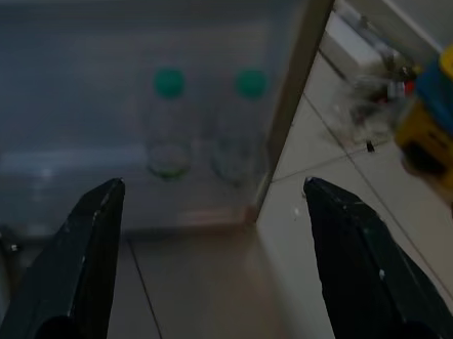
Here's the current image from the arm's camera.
Operator: The green cap near column 250, row 80: how wide?
Robot: 30 millimeters.
Operator: How far into the scene is the green cap near column 250, row 80, counting from the camera?
Robot: 424 millimeters.
